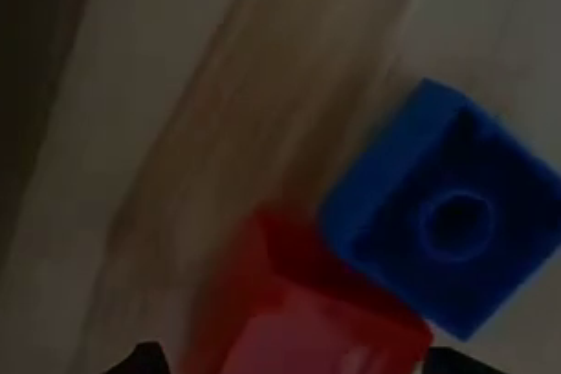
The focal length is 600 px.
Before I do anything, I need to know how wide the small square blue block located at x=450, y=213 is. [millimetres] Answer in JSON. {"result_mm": 35}
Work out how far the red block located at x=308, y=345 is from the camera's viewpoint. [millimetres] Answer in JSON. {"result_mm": 92}
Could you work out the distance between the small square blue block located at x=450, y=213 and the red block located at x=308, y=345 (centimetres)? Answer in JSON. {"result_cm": 3.2}
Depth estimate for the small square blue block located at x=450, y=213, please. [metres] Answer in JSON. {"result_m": 0.097}
